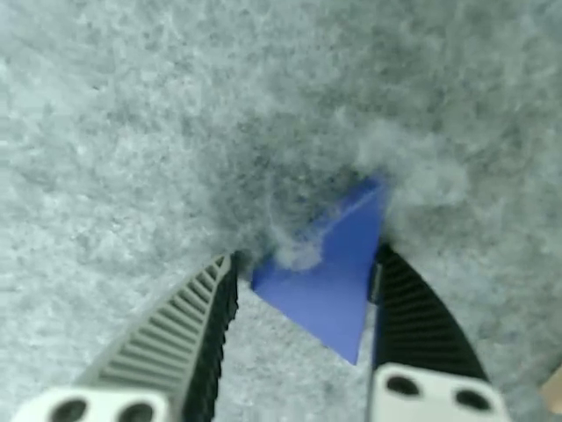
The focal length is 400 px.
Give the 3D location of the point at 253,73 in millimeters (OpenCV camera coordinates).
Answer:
(-7, -35, 98)

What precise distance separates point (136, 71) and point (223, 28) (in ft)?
0.078

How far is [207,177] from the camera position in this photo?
111 mm

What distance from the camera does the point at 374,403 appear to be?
0.072 meters

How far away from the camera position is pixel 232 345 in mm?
137

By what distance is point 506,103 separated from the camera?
10.1 centimetres

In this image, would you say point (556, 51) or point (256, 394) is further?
point (256, 394)

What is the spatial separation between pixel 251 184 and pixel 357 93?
0.037m

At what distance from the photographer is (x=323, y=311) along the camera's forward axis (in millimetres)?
126

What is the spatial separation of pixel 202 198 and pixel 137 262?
30 mm

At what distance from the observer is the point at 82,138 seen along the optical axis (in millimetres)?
105

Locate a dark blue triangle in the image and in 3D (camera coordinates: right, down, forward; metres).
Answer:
[329, 273], at (0.015, 0.018, 0.120)

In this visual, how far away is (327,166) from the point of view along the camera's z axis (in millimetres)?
110

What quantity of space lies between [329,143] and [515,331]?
0.313ft

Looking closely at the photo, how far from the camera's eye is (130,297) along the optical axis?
127mm

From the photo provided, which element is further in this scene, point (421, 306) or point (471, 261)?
point (471, 261)

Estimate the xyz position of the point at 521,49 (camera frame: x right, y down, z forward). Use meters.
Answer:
(0.057, -0.039, 0.094)
